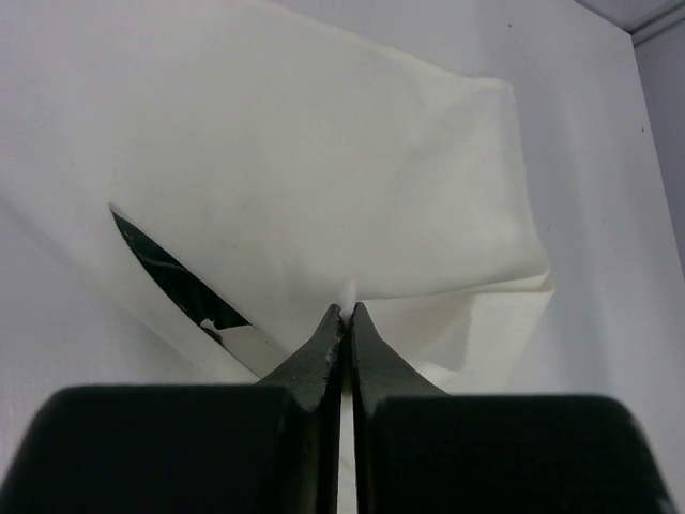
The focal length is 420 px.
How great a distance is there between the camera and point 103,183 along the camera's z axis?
0.615 ft

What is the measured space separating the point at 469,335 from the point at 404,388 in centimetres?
23.0

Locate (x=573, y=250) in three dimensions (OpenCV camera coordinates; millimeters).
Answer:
(212, -8, 394)

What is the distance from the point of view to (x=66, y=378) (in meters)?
0.168

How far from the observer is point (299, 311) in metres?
0.228

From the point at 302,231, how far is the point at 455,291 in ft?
0.400

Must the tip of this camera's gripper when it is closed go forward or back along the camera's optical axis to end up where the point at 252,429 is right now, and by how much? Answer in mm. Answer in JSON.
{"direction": "back", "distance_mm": 116}

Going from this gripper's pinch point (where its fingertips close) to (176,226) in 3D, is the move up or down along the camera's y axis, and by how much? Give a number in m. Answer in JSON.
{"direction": "up", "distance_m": 0.034}

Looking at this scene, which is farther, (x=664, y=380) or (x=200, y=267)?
(x=664, y=380)

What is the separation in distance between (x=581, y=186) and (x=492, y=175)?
14.4 cm

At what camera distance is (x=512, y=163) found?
1.188 ft

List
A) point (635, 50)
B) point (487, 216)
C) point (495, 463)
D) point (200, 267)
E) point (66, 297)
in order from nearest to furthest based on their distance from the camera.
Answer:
point (495, 463) < point (66, 297) < point (200, 267) < point (487, 216) < point (635, 50)

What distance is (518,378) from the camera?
1.052ft

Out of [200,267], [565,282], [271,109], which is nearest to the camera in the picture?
[200,267]

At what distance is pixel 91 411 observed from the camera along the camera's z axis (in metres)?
0.034

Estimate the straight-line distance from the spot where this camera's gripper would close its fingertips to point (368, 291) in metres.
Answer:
0.108

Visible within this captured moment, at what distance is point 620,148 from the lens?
0.491 meters

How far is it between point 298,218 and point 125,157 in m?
0.091

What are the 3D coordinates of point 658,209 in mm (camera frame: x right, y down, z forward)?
(392, -62, 524)

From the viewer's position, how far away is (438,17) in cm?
34.2

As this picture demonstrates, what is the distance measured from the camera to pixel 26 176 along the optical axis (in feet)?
0.565

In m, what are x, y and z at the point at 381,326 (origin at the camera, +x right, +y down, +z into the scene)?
(0.020, 0.041, 0.259)

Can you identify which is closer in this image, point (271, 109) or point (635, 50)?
point (271, 109)

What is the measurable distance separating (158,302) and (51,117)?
0.304 feet

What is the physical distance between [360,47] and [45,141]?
201mm

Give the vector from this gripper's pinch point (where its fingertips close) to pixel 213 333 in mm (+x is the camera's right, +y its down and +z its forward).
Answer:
(-64, 18, 53)

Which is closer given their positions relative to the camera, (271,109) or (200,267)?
(200,267)
